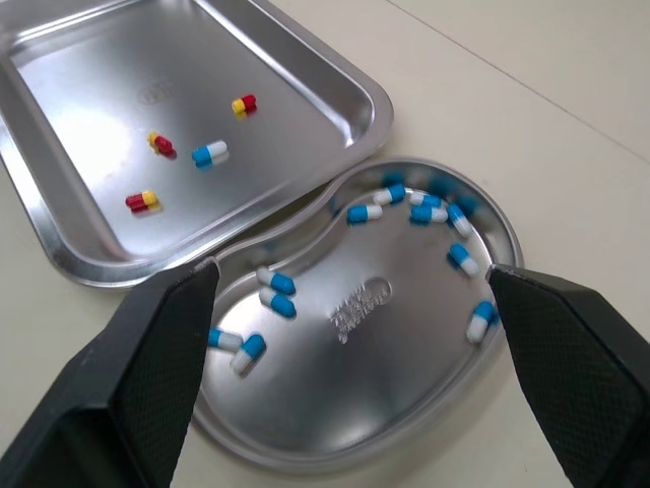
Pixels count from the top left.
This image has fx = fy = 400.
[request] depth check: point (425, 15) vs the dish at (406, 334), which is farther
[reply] I think point (425, 15).
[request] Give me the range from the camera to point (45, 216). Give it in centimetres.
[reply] The camera is 20.1 centimetres from point (45, 216).
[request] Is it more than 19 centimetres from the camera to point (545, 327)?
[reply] No.
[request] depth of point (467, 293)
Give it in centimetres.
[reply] Point (467, 293) sits about 20.8 centimetres away.
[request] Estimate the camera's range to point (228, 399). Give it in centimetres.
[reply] The depth is 17.9 centimetres.
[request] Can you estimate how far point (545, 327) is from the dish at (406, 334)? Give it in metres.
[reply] About 0.122 metres.
